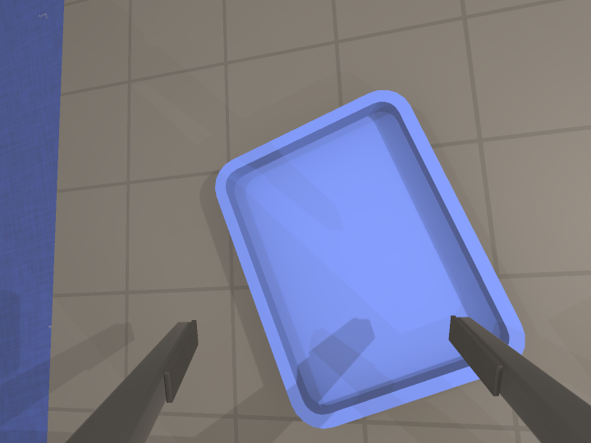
If the end effector should aim straight at the tray at [359, 261], what in-plane move is needed, in cm?
=> Aligning the claw with the tray at [359, 261] in the end effector's frame takes 1.9 cm right and 0.8 cm up.
How far is the fingertip position from the point at [402, 368], in cm?
=> The straight-line distance between the gripper tips and the point at [402, 368] is 5.2 cm.
Along the gripper's forward direction, how far do the fingertips have left to the tray at [359, 261], in cm?
=> The forward offset of the tray at [359, 261] from the gripper's fingertips along the approach axis is 4.2 cm.
Along the line the hand is pointing, how far ahead of the fingertips does the point at [251, 347] lie, in cm?
=> Along the tool axis, the point at [251, 347] sits beyond the tool tip by 4.3 cm.
